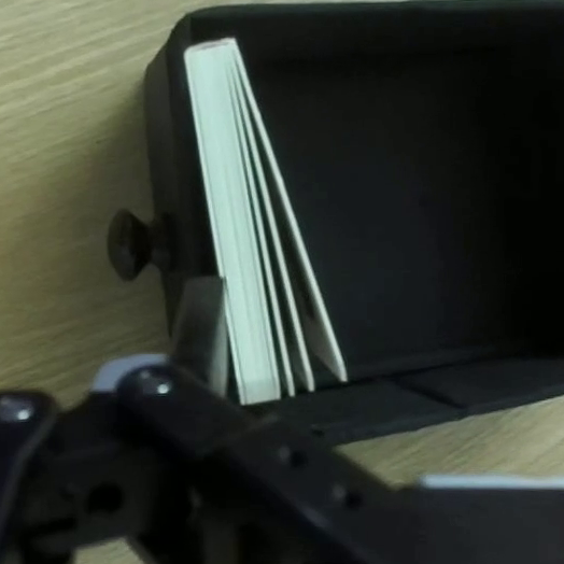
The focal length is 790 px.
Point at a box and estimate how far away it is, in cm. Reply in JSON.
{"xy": [449, 107], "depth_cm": 33.0}
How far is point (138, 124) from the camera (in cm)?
29.6
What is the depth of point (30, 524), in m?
0.09
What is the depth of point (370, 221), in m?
0.32
